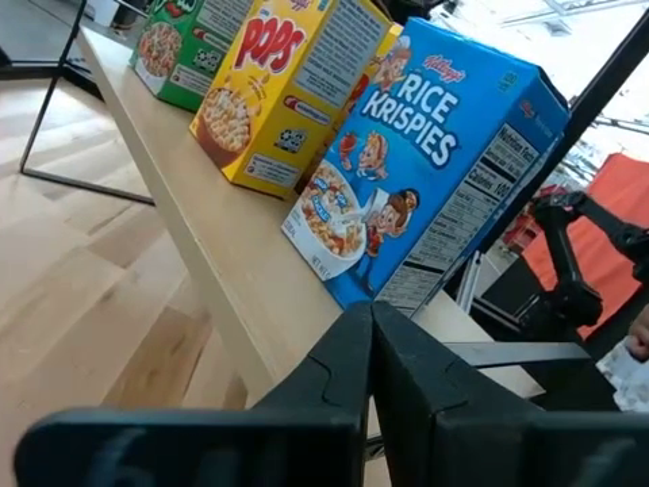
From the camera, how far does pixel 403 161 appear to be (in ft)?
0.61

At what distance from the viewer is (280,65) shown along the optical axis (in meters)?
0.24

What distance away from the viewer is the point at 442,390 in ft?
0.21

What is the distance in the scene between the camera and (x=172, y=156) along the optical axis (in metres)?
0.24

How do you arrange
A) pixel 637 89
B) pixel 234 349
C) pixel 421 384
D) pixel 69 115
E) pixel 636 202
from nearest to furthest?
pixel 421 384 < pixel 234 349 < pixel 69 115 < pixel 636 202 < pixel 637 89

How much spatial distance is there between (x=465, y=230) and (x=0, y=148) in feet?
1.52

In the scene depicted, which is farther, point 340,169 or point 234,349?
point 340,169

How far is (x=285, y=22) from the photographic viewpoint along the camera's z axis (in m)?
0.24

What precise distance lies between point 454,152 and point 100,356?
0.27 m

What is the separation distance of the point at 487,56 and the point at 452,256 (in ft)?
0.28

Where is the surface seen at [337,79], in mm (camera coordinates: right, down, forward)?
(7, -92, 245)

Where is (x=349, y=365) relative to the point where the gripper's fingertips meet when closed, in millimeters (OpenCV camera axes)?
(-8, 0, -39)

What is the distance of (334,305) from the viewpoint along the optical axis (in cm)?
19.9

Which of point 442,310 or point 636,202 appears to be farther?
point 636,202

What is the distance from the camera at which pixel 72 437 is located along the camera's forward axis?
0.04 m

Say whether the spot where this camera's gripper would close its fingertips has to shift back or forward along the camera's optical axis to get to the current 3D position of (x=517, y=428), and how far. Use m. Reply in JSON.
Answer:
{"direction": "back", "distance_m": 0.070}

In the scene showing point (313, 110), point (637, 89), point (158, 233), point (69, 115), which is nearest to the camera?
point (313, 110)

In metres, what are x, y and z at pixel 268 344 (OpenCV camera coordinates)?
(-0.019, 0.034, 0.148)

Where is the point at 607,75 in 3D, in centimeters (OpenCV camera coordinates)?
(44.6, -26.5, 67.6)

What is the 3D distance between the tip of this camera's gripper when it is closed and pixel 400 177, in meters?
0.09

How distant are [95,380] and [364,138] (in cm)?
22.8

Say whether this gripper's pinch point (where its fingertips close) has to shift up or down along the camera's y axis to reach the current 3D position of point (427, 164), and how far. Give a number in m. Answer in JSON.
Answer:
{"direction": "up", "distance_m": 0.052}

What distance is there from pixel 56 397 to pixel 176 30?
0.822 ft

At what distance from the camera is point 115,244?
0.41 metres

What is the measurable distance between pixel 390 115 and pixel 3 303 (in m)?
0.28

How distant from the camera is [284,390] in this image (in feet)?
0.20

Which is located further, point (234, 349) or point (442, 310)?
point (442, 310)
